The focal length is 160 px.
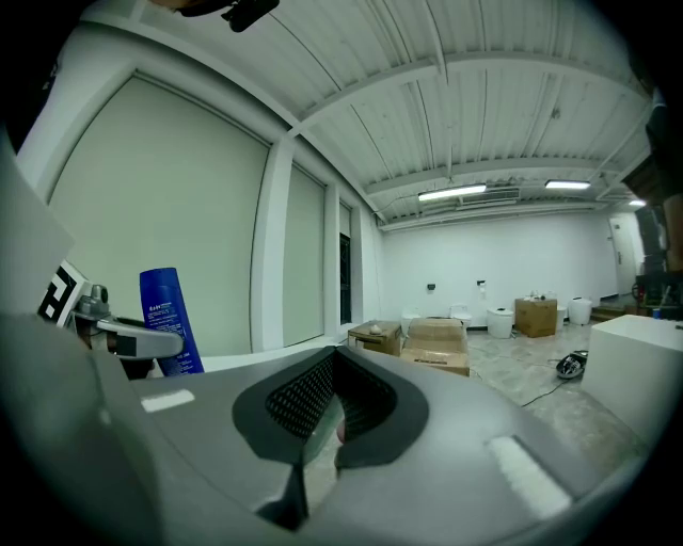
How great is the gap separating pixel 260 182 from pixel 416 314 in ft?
11.394

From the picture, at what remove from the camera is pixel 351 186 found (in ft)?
8.425

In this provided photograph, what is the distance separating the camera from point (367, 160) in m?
2.071

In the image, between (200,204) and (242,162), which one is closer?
(200,204)

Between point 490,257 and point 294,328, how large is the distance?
3.889 meters

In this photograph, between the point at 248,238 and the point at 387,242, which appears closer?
the point at 248,238

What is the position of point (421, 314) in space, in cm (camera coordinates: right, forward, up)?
(179.6, 330.2, -97.4)

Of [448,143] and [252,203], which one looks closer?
[252,203]

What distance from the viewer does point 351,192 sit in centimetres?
256.3

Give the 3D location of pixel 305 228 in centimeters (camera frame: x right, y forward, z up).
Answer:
(-40.8, 185.1, 49.4)

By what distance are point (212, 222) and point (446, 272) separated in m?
3.929

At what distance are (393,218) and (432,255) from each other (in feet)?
4.485

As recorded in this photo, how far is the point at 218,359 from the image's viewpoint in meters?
0.726

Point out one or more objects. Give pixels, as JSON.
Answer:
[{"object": "bottle", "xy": [172, 321]}]

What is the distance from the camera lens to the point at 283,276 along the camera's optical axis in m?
1.524

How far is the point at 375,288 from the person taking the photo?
3.083m

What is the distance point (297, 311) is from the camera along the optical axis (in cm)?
163.6

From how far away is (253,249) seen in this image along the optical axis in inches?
49.62
